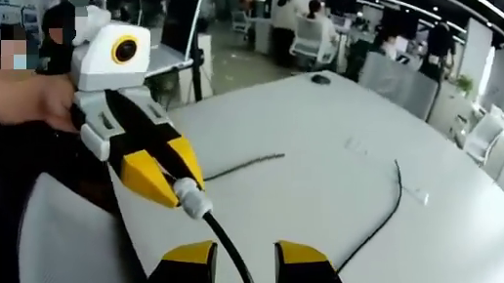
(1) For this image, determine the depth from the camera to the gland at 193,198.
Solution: 5.5 in
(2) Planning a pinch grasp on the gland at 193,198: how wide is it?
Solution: 0.8 in
